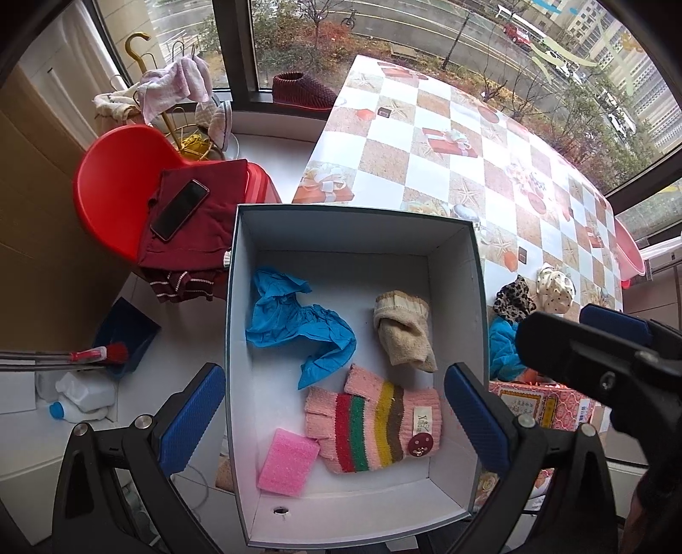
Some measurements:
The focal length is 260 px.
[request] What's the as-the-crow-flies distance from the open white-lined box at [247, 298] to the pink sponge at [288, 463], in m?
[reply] 0.169 metres
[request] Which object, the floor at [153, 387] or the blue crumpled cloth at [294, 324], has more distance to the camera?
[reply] the floor
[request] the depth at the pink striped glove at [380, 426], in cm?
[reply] 23.6 centimetres
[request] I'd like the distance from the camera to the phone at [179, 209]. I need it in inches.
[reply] 20.6 inches
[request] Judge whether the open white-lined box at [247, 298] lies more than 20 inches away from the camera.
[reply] no
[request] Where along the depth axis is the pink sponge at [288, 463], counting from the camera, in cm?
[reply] 21.7 centimetres
